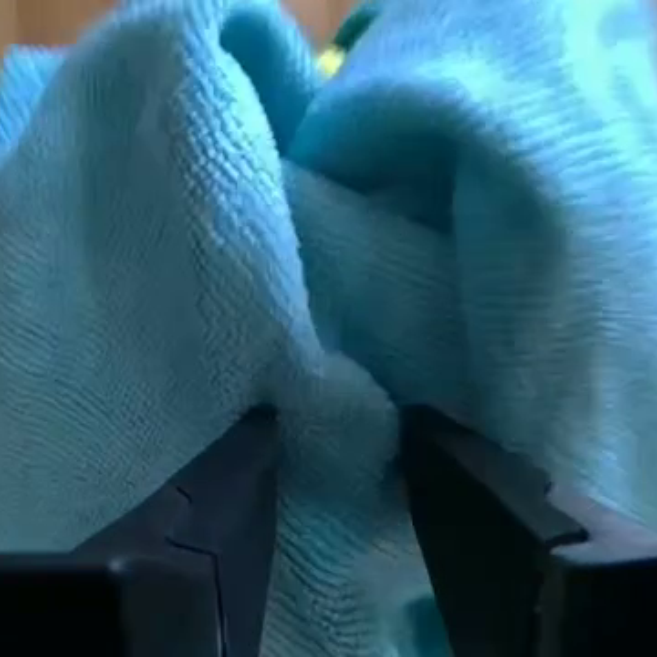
Which way and how far, horizontally and vertically, to line the fingers up with the teal microfiber towel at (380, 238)?
(A) right 0.4 centimetres; down 3.6 centimetres (B) right 0.4 centimetres; up 3.6 centimetres
B

So how far away from us is the teal microfiber towel in this picture?
(A) 5.5 centimetres (B) 9.6 centimetres
B

